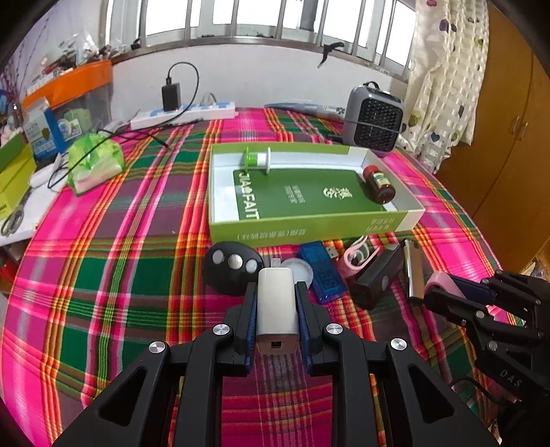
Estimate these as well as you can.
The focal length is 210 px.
how much farther the grey heater at (373, 119) is than the white charger block at (277, 309): 0.21 m.
the green-and-white spool at (258, 160) distance from viewpoint: 0.25 m.
front-most of the power strip at (186, 113), the brown bottle at (379, 184): The brown bottle.
closest between the blue USB stick at (321, 272) and the black remote at (232, 266): The black remote.
nearest pick (the pink clip at (356, 260), pixel (246, 131)): The pink clip at (356, 260).
